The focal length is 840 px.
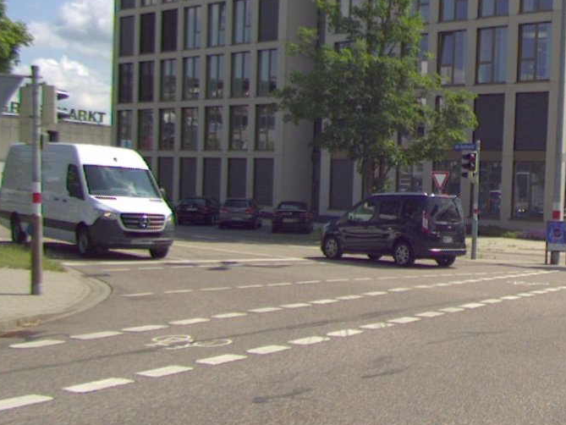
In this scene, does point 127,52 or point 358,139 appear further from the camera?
point 127,52

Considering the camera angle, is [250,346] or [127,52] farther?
[127,52]

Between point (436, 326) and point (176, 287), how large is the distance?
5.79m

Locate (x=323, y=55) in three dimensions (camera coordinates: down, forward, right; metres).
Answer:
(-5.70, 32.16, 1.59)

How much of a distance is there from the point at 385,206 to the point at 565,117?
23.3 meters

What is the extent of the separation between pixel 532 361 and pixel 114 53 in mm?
65473

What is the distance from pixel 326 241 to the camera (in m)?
23.1

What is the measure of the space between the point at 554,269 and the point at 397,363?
14061 millimetres

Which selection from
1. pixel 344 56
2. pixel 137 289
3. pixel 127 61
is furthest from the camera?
pixel 127 61

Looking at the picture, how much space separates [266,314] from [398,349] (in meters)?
2.92

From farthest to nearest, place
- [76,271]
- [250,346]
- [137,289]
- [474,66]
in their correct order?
[474,66], [76,271], [137,289], [250,346]

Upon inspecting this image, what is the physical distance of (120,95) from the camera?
70.7m

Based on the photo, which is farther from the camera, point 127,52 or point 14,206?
point 127,52

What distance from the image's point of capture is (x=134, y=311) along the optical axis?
1170 centimetres

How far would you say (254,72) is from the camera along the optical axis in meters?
58.2

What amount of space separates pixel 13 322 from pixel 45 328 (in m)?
0.59

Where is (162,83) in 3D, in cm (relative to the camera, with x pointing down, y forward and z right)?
(-926, 6653, -865)

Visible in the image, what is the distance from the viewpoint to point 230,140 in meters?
60.6

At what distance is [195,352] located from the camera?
27.7ft

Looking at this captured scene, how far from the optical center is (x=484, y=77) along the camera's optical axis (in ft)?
151

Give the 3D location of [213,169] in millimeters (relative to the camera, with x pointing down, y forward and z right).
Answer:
(-2849, 61595, -4621)

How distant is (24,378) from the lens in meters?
7.35

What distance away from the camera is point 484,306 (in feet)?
39.9
